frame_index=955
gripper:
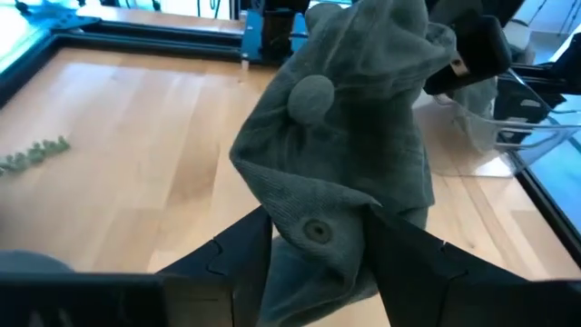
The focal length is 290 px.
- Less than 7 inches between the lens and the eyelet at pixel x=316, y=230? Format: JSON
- {"answer": true}
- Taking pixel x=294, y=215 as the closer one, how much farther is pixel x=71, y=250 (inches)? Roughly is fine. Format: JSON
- {"answer_in": 7}
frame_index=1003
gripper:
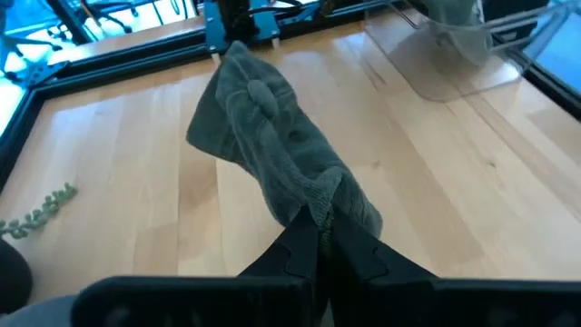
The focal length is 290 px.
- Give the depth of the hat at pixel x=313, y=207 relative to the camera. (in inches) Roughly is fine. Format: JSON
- {"answer_in": 4}
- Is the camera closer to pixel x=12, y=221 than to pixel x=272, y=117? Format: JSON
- {"answer": false}
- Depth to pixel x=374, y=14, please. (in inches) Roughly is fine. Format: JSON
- {"answer_in": 20}
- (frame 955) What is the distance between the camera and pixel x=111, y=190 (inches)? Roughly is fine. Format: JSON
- {"answer_in": 13}
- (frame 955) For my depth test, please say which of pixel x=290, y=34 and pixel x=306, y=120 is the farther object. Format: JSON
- {"answer": "pixel x=290, y=34"}
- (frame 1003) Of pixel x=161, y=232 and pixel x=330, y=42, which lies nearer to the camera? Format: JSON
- {"answer": "pixel x=161, y=232"}
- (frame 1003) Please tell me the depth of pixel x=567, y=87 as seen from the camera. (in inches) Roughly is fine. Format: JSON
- {"answer_in": 14}
